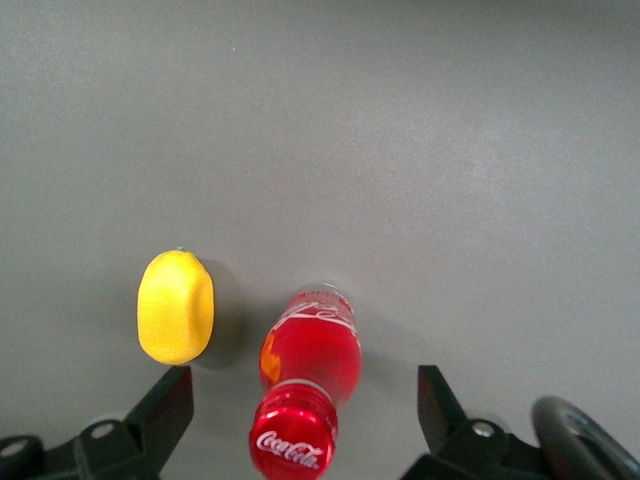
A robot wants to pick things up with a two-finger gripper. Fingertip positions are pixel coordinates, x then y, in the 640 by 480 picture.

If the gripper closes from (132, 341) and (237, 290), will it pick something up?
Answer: Yes

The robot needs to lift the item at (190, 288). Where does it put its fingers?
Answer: [[129, 310], [235, 301]]

